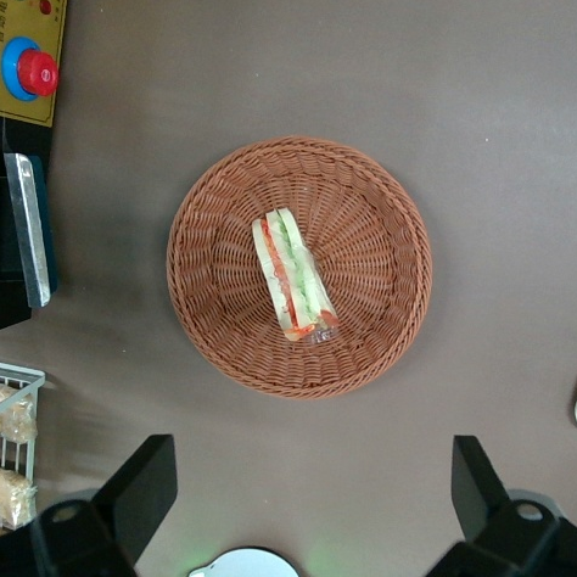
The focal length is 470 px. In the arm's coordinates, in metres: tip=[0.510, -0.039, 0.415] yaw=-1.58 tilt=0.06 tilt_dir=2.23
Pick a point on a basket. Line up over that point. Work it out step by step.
Basket: pixel (362, 224)
Where the gripper would land: (357, 266)
Offset right in the image ~ 0.007 m
Offset up in the image ~ 0.049 m
Image right, in the arm's axes = (cos(yaw), sin(yaw)) = (cos(-1.58), sin(-1.58)) = (-0.009, -1.000)
Image up, in the arm's axes = (-sin(yaw), cos(yaw)) = (1.000, -0.009)
Move = offset right * image right + offset up * image up = 0.007 * (-0.009, -1.000) + 0.049 * (1.000, -0.009) = (0.049, -0.007) m
Target = tip + move = (0.510, -0.039) + (0.049, -0.007) = (0.559, -0.046) m
Distance to move = sqrt(0.049**2 + (-0.007)**2) = 0.049 m
Lined up before the move (within 0.02 m)? 0.049 >= 0.02, so no
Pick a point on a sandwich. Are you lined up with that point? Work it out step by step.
Sandwich: pixel (304, 309)
Where the gripper would land: (357, 266)
Offset right in the image ~ -0.050 m
Offset up in the image ~ -0.030 m
Image right, in the arm's axes = (cos(yaw), sin(yaw)) = (cos(-1.58), sin(-1.58)) = (-0.009, -1.000)
Image up, in the arm's axes = (-sin(yaw), cos(yaw)) = (1.000, -0.009)
Move = offset right * image right + offset up * image up = -0.050 * (-0.009, -1.000) + (-0.030) * (1.000, -0.009) = (-0.030, 0.050) m
Target = tip + move = (0.510, -0.039) + (-0.030, 0.050) = (0.480, 0.011) m
Distance to move = sqrt((-0.030)**2 + 0.050**2) = 0.058 m
Lined up (within 0.02 m)? 0.058 >= 0.02, so no
